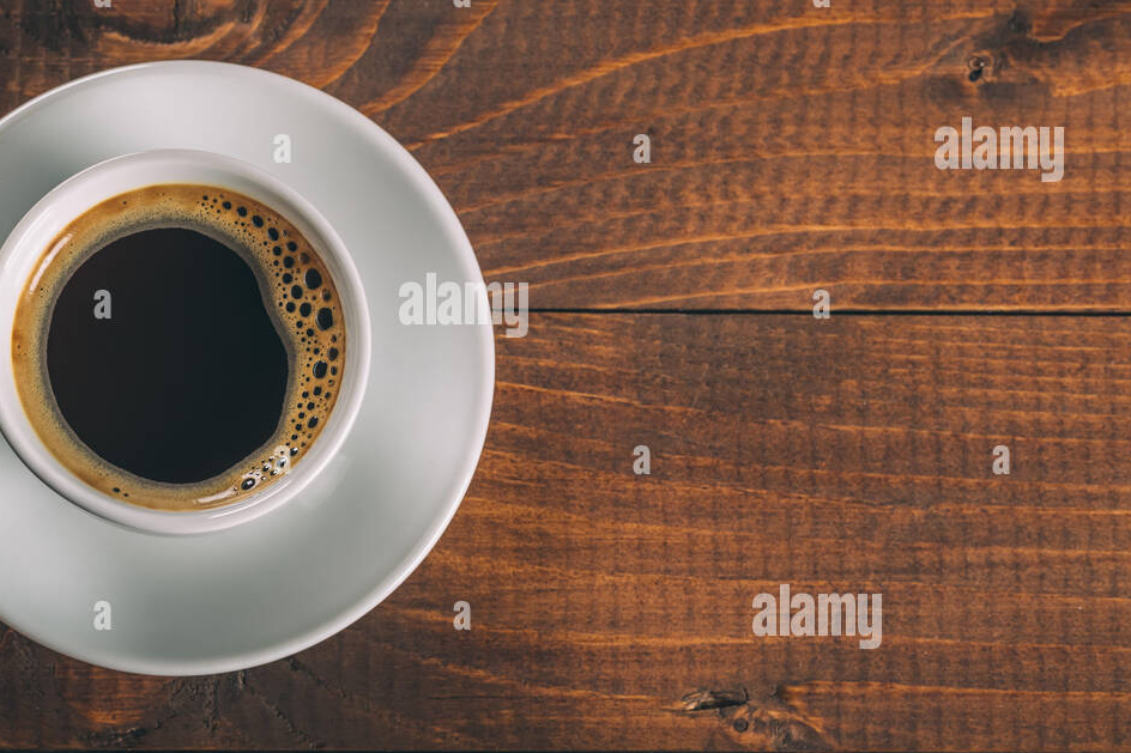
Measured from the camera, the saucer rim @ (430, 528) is 37.3 centimetres away.
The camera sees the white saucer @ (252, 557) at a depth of 37.7 centimetres.
